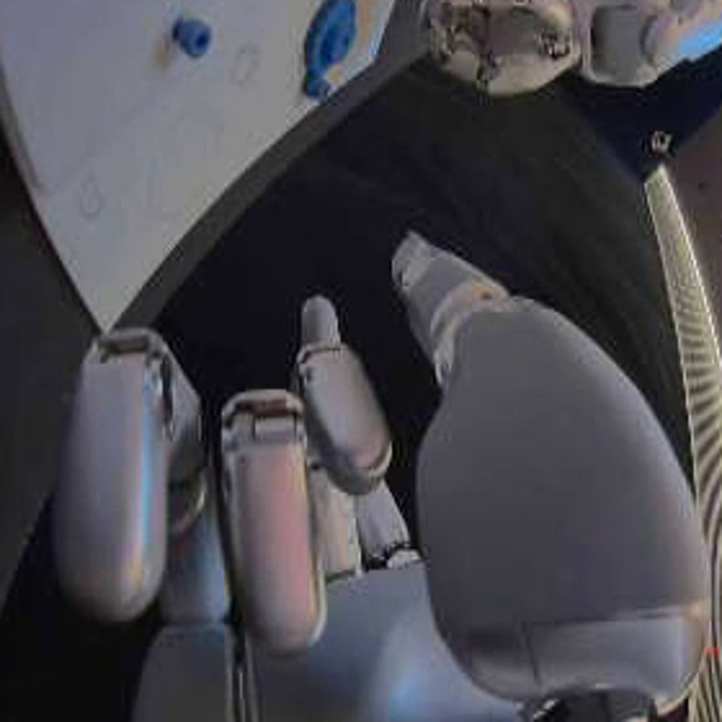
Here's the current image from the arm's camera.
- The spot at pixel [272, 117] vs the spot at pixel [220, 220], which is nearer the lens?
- the spot at pixel [272, 117]
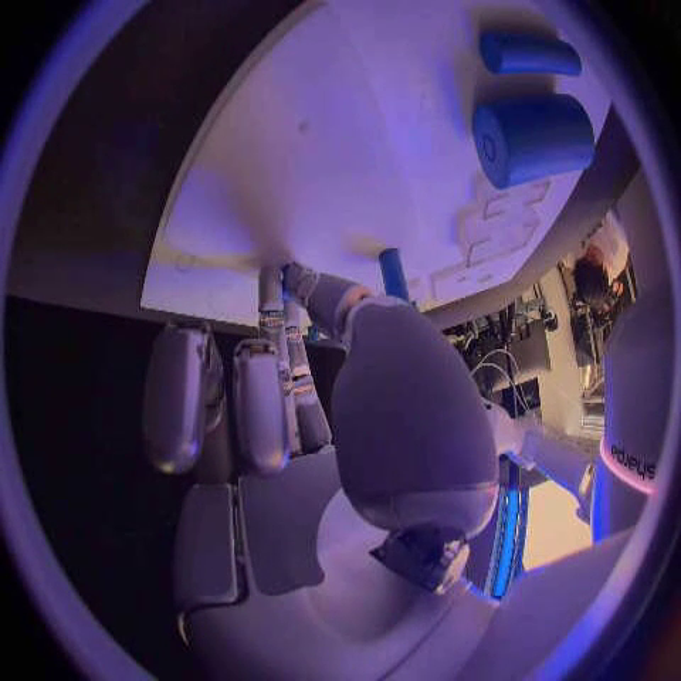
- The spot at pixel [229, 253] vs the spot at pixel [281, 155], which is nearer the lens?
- the spot at pixel [281, 155]
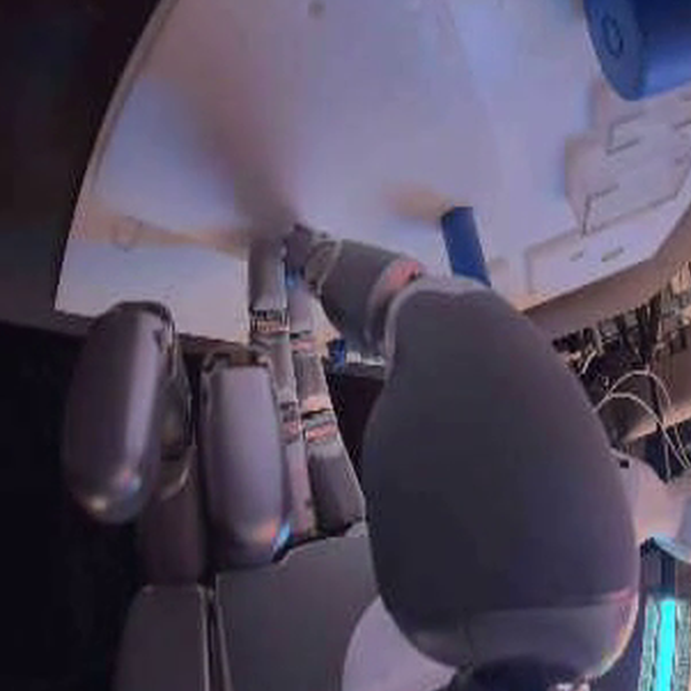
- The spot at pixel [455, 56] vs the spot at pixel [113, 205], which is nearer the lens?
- the spot at pixel [455, 56]
